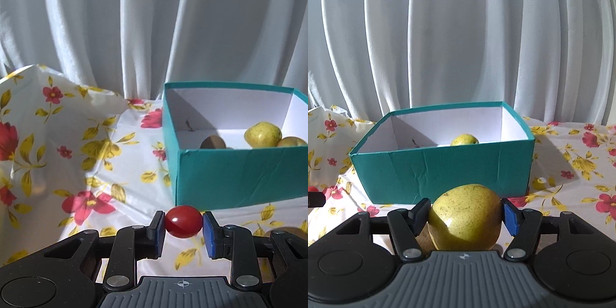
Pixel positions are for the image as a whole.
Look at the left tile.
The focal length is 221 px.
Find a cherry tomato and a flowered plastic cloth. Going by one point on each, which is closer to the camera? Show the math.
Cherry tomato: pixel (183, 225), depth ≈ 13.4 cm
Flowered plastic cloth: pixel (34, 158), depth ≈ 30.5 cm
Comparison: 13.4 < 30.5
Closer: cherry tomato
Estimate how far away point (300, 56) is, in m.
0.495
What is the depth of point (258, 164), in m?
0.251
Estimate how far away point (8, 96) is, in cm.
26.4
